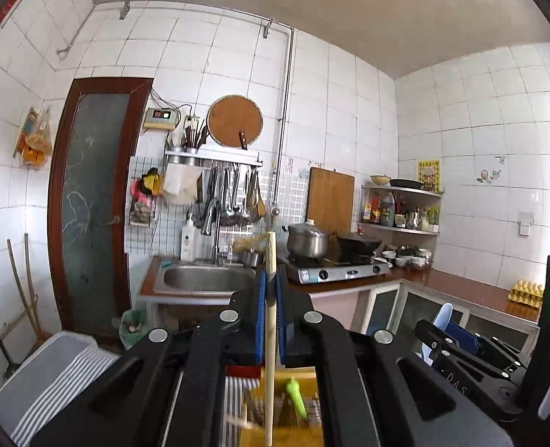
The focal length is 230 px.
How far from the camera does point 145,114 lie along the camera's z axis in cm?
109.8

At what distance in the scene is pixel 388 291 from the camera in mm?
1279

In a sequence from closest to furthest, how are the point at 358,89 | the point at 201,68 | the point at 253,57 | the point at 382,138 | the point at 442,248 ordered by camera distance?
the point at 201,68, the point at 253,57, the point at 442,248, the point at 358,89, the point at 382,138

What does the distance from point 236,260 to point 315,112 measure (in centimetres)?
122.5

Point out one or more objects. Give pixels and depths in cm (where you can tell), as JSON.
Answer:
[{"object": "green utensil", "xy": [295, 398], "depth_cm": 24.5}, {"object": "brown door", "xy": [86, 204], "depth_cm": 105.2}, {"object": "yellow perforated utensil basket", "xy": [281, 441]}, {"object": "steel sink", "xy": [203, 277], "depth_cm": 107.1}, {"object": "pot", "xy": [307, 240], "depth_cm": 120.2}, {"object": "wooden chopstick", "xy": [268, 349]}]

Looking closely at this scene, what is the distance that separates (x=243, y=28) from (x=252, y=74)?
47.7 centimetres

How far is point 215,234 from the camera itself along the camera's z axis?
1.26m

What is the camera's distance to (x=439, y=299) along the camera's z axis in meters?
1.03

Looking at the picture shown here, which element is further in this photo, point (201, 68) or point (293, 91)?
point (293, 91)

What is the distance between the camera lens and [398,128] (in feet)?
6.49

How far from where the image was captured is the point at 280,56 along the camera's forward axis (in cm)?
140.9

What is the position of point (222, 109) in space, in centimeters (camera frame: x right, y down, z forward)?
(-33.0, -72.2, 128.6)

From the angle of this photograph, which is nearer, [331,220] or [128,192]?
[128,192]

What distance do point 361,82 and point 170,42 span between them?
1.69m

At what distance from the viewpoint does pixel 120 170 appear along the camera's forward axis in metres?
1.11

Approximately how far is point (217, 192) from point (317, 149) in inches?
31.96

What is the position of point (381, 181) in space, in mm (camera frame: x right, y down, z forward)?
(866, -332, 1681)

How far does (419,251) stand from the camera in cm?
161.8
